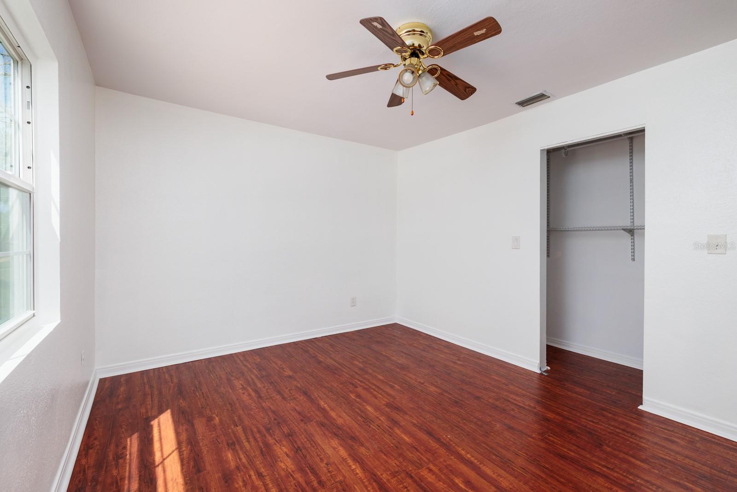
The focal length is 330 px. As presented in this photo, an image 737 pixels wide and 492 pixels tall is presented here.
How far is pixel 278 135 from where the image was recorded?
3.83m

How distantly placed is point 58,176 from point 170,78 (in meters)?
1.44

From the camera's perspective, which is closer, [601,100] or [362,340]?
[601,100]

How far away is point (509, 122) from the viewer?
340 centimetres

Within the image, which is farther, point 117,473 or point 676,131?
point 676,131

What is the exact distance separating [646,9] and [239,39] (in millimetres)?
2362

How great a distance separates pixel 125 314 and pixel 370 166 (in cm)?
325

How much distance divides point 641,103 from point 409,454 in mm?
2971

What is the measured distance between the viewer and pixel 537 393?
107 inches

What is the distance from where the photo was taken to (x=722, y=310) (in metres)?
2.15

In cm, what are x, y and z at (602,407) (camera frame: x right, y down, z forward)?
(175, 121, 249)

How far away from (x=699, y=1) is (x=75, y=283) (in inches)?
152

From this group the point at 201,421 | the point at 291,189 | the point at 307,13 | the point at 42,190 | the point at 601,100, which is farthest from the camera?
the point at 291,189

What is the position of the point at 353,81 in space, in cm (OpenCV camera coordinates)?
(-12, -130, 263)

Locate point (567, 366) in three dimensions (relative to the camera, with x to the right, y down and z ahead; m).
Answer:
(1.97, 1.19, 3.29)

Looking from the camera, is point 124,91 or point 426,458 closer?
point 426,458

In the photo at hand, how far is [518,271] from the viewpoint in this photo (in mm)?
3342

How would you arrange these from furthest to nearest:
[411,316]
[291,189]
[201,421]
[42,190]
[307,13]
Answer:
[411,316] → [291,189] → [201,421] → [307,13] → [42,190]

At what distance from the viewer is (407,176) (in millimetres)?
4719

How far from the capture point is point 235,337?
357 centimetres

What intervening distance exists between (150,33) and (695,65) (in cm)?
357

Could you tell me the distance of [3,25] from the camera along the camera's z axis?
1.28m

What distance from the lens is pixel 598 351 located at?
3523mm
